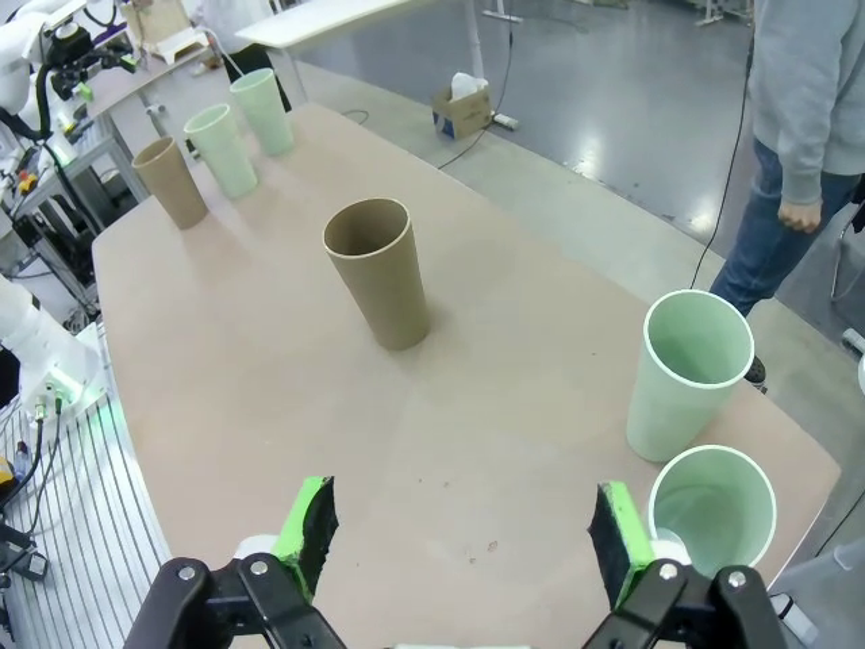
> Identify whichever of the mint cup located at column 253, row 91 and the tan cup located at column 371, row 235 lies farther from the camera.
mint cup
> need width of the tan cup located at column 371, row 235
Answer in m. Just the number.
0.072
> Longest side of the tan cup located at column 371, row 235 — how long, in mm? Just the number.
167
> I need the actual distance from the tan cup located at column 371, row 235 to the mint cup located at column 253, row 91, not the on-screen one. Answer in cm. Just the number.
50.8
